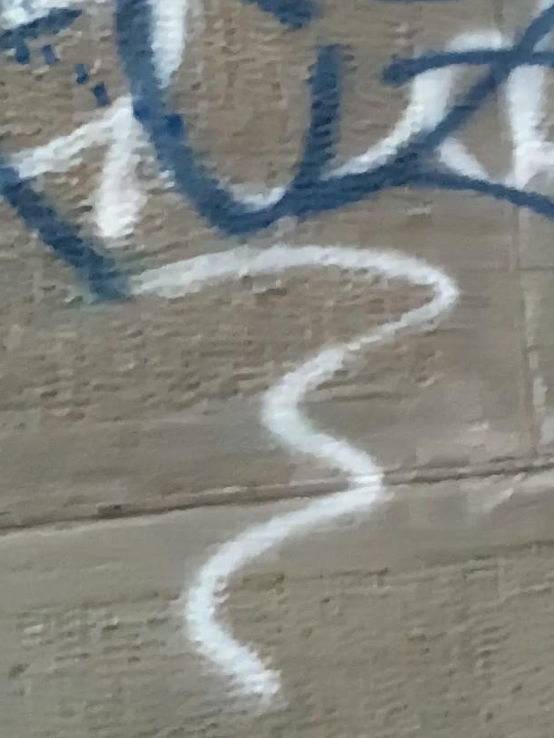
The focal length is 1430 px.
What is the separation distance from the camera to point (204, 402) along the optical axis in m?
1.15

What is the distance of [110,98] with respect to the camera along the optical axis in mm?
1132

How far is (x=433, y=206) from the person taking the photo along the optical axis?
120cm

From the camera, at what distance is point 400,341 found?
3.90ft

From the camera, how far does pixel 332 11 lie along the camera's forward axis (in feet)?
3.85

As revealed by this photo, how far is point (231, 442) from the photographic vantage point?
45.4 inches

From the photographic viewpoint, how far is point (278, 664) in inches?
45.6

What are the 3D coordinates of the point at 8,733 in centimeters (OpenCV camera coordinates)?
(-20, 27, 111)

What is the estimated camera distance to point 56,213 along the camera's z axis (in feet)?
3.67

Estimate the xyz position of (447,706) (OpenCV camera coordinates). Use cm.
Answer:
(14, 28, 119)

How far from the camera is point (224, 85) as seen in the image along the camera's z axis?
1152mm
